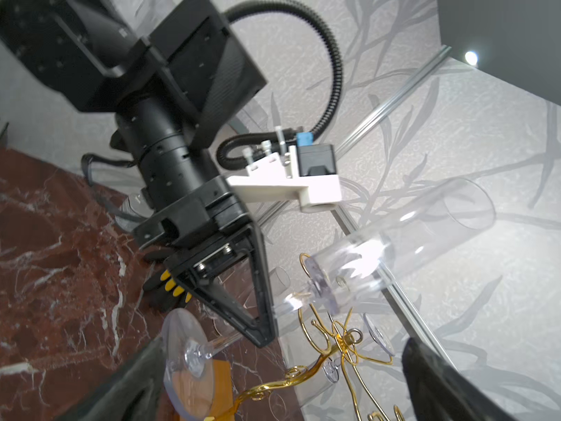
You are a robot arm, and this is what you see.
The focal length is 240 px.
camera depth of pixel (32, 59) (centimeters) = 15.6
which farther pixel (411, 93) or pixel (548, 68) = pixel (411, 93)
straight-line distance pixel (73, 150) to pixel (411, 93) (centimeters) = 100.4
